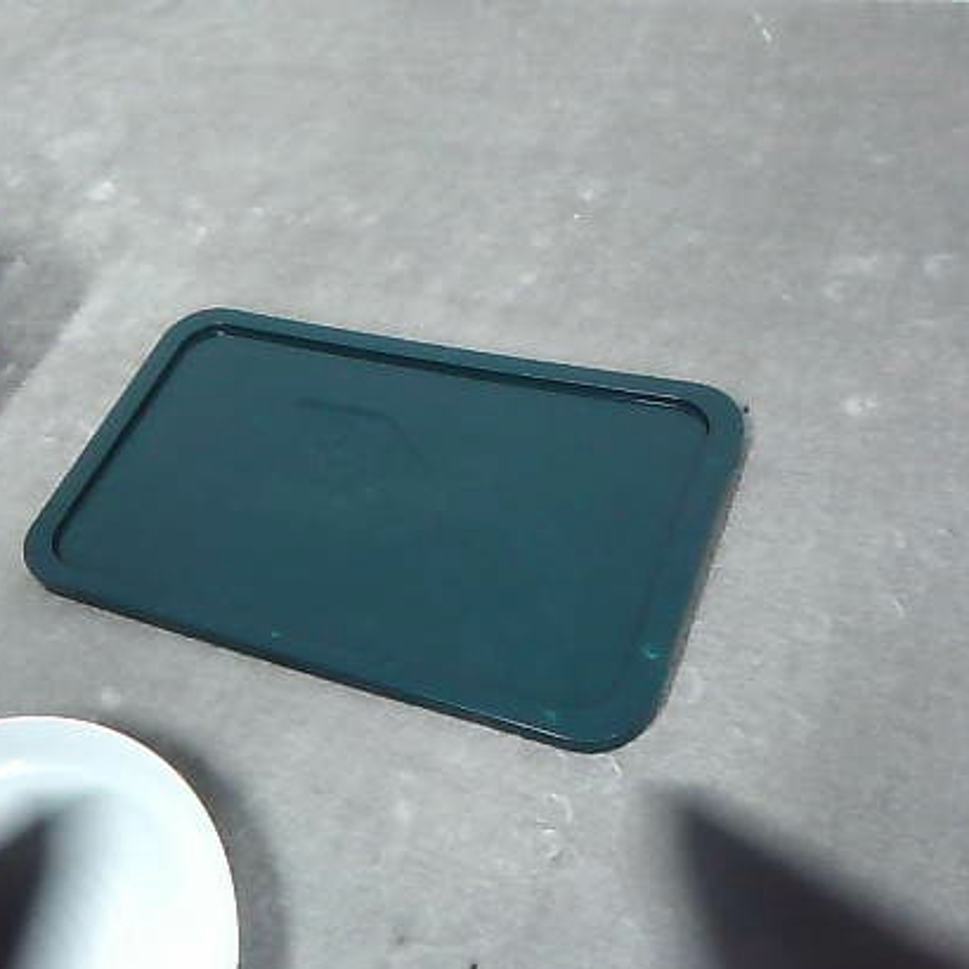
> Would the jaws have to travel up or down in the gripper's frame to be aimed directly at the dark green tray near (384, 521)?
To aim directly at the dark green tray near (384, 521), the end effector must shift, in its own frame, down.
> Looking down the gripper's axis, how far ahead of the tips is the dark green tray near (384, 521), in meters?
The dark green tray near (384, 521) lies ahead of the gripper tips, along the gripper axis, by 0.295m.
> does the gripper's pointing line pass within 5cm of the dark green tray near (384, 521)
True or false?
false
